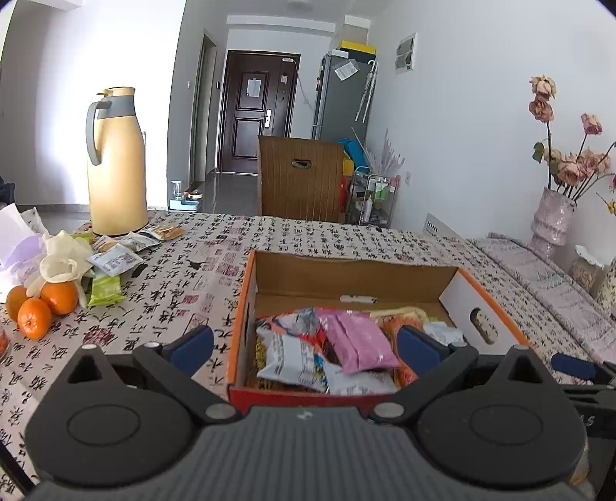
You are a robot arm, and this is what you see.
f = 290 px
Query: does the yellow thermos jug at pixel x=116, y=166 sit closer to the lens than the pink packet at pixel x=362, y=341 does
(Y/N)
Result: N.
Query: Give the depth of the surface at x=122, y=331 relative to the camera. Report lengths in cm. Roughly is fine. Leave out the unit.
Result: 29
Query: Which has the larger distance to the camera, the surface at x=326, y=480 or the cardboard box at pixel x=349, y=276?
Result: cardboard box at pixel x=349, y=276
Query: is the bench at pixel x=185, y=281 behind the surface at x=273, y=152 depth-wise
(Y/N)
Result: N.
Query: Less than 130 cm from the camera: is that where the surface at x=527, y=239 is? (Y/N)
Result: Y.
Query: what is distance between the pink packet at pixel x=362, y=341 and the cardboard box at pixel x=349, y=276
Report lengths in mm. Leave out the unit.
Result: 142
